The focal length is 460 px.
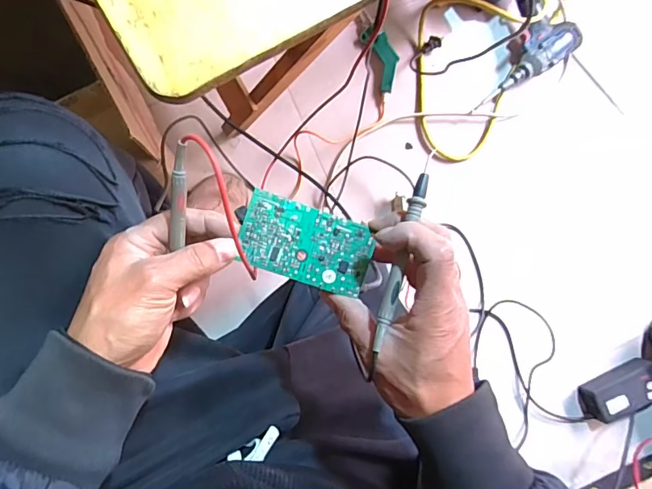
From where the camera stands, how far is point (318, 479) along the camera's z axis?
1.263ft

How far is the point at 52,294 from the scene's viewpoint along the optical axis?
31.5cm

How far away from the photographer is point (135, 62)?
12.28 inches

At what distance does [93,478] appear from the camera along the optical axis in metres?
0.28

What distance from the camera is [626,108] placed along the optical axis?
4.190 ft

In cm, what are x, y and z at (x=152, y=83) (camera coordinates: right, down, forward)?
(-12.0, -11.1, 31.3)

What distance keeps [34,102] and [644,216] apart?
1244 millimetres

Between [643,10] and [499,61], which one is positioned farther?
[643,10]

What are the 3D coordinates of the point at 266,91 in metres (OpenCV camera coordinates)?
(-0.094, -0.240, 0.721)

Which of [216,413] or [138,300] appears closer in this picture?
[138,300]

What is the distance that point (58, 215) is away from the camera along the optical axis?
12.18 inches

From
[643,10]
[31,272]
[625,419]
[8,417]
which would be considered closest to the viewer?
[8,417]

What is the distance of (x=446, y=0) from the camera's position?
0.84m

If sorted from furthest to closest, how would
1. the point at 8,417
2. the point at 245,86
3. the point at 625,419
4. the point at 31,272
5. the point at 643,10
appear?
the point at 643,10 → the point at 625,419 → the point at 245,86 → the point at 31,272 → the point at 8,417

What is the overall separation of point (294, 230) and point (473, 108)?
67.3 cm

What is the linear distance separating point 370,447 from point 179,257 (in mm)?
270

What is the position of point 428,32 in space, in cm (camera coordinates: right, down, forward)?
(19.4, -40.2, 88.9)

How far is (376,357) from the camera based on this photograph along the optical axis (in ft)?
1.05

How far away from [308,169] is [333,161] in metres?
0.05

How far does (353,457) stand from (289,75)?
529mm

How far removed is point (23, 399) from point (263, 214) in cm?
19.1

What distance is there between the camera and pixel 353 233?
350 millimetres
